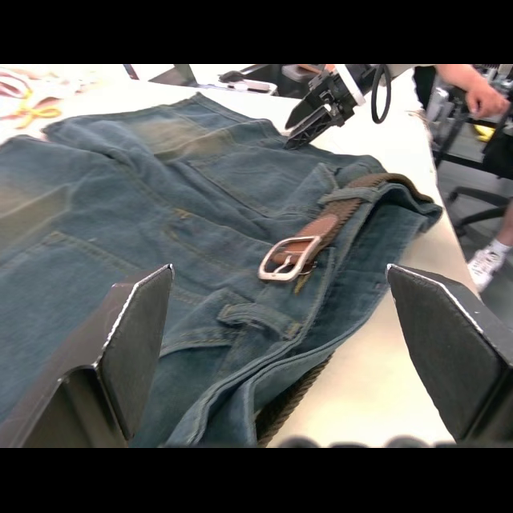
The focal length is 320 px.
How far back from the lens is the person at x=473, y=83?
97.9 cm
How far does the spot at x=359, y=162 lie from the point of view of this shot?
36.3 cm
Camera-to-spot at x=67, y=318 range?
21.6 cm
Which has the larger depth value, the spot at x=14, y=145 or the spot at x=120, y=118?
the spot at x=120, y=118
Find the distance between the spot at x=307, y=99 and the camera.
41.0 cm
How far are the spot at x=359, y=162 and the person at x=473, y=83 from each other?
93.7 cm
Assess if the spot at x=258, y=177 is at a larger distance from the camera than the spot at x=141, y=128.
no
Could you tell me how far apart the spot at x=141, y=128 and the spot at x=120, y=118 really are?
5.4 cm
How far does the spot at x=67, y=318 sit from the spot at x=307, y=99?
37.0 cm
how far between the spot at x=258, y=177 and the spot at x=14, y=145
31.6 cm
